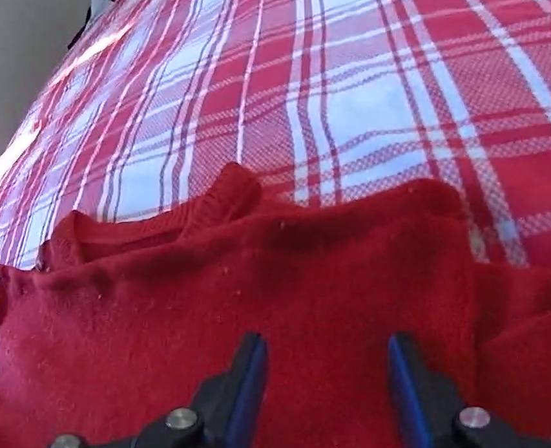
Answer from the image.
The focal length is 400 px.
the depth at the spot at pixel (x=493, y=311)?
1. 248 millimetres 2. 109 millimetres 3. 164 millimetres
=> 2. 109 millimetres
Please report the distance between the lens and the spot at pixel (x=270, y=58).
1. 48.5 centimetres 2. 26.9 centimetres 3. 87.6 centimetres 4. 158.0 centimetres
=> 2. 26.9 centimetres
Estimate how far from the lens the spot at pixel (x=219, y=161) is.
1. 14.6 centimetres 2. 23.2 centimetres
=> 2. 23.2 centimetres
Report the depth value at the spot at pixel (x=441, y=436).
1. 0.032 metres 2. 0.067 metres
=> 2. 0.067 metres
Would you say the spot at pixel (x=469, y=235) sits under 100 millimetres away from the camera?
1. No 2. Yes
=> 1. No
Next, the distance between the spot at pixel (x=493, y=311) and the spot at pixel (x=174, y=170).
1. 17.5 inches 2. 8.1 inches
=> 2. 8.1 inches
